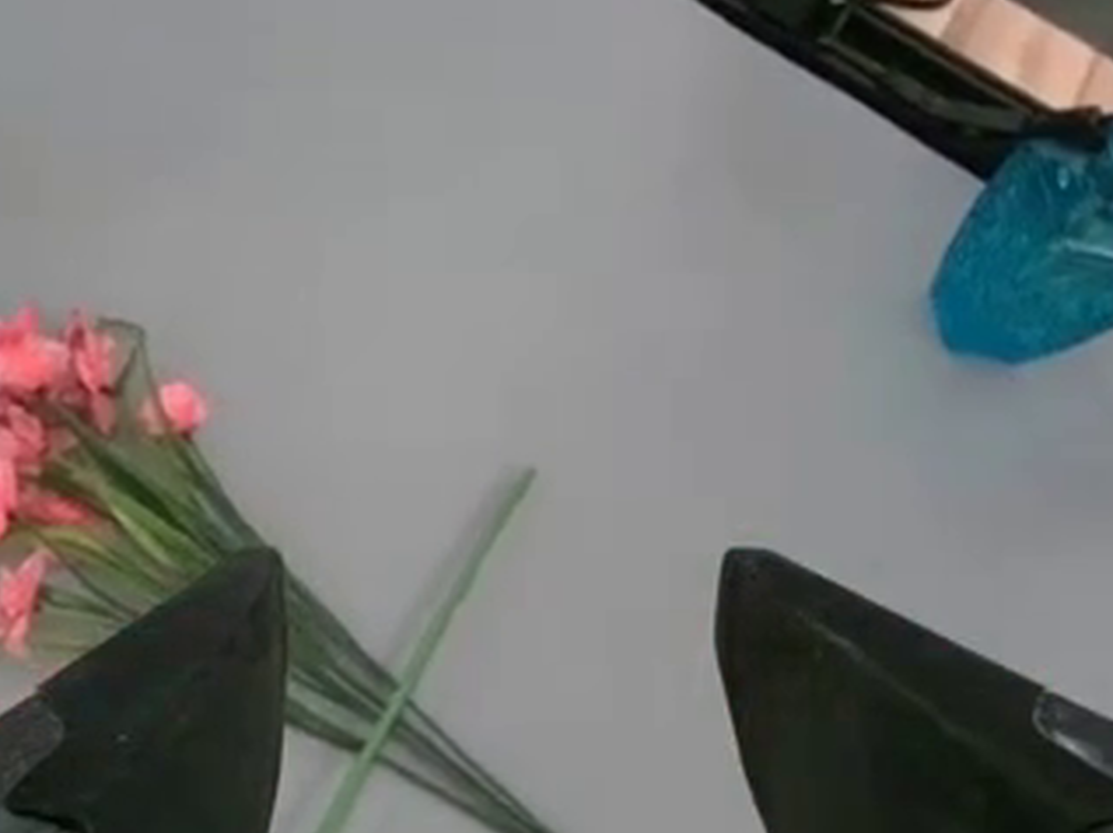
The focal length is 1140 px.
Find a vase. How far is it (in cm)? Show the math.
Pixel: (1062, 260)
Edges: (1048, 143), (1101, 331)
Apparent span = sqrt((1101 - 1048)^2 + (331 - 143)^2) = 195 px
Real span ≈ 8.8 cm
Depth = focal length * real span / apparent span = 1140 * 8.8 / 195 = 51.4 cm
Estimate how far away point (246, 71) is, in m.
0.54
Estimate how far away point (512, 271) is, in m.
0.51
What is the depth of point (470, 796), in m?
0.39
